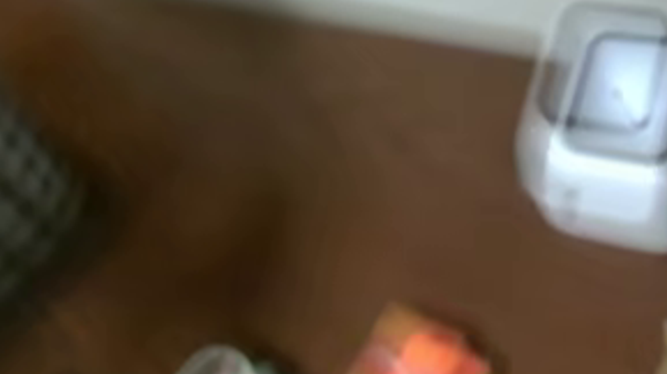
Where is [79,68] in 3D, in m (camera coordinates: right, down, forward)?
(-0.253, -0.123, 0.818)

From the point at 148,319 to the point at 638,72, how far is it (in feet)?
1.252

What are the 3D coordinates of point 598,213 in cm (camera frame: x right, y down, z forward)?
(16.4, 1.7, 44.4)

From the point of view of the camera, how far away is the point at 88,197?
0.685 m

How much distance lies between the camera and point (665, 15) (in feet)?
1.573

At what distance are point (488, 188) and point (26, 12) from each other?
0.652 m

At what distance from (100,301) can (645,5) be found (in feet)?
1.487

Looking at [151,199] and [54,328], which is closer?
[54,328]

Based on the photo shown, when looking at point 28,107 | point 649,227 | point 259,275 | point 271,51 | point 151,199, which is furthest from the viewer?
point 28,107

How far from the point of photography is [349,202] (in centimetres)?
56.6

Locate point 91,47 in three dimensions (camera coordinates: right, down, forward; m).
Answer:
(-0.248, -0.148, 0.836)

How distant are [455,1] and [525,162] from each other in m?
0.156

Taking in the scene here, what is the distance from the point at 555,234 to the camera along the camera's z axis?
47.9 centimetres

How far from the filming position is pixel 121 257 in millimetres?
624

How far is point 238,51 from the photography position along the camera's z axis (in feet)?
2.409

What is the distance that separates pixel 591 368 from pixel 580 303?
0.139ft

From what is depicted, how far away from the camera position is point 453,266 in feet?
1.628

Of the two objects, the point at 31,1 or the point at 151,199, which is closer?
the point at 151,199

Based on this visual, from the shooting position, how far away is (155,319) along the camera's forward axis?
0.571m

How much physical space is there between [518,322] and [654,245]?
0.317 feet

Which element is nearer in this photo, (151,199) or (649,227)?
(649,227)

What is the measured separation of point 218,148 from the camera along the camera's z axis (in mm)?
660

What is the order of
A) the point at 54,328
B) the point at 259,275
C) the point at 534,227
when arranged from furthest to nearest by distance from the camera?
the point at 54,328 → the point at 259,275 → the point at 534,227
